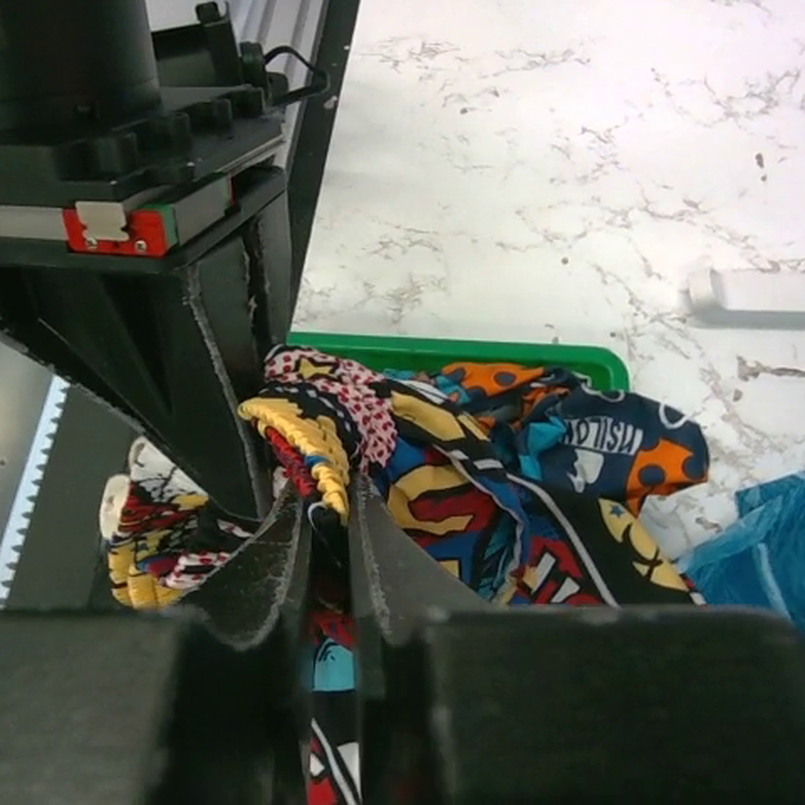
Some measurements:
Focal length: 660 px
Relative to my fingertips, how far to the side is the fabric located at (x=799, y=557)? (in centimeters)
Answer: right: 27.4 cm
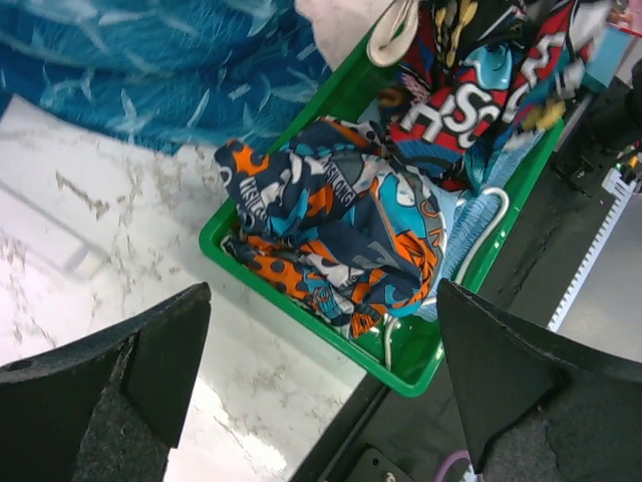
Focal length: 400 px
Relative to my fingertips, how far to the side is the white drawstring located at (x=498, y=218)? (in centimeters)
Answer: right: 18.5 cm
